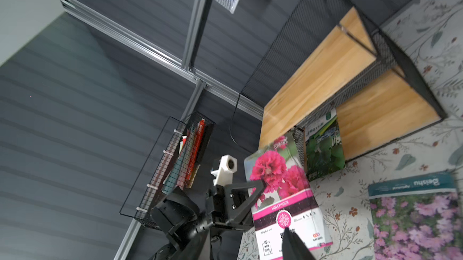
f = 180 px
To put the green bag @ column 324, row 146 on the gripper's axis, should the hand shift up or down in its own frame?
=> Down
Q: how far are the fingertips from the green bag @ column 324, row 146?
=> Approximately 42.8 cm
